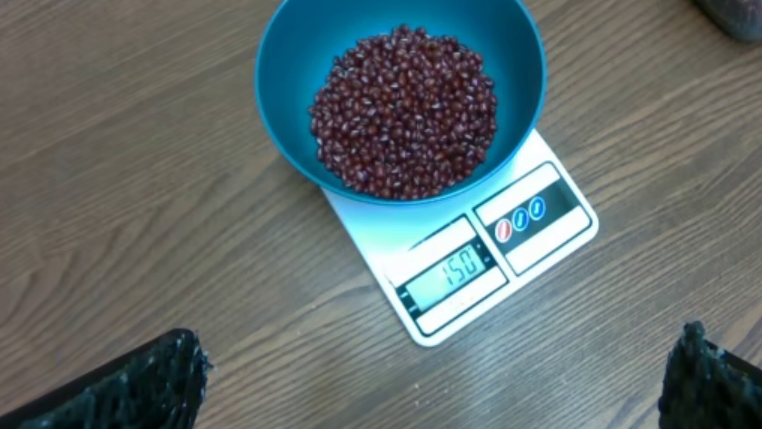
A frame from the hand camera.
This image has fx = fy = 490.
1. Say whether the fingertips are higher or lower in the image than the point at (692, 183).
lower
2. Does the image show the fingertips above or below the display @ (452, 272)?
below
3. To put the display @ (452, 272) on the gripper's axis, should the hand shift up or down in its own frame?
down
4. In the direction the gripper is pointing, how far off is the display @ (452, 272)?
19.9 centimetres
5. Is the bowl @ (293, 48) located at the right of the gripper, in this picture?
no
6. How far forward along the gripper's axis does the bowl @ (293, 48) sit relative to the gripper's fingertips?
24.4 centimetres
